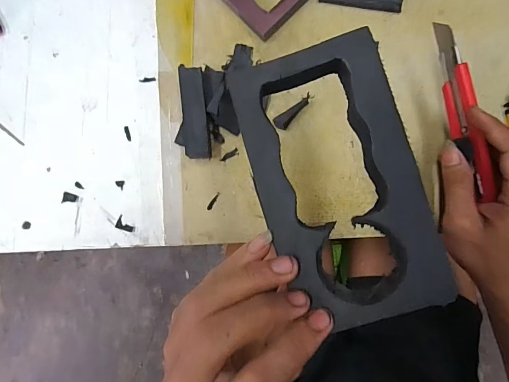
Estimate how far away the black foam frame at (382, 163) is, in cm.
18.0
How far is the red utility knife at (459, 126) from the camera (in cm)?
29.4
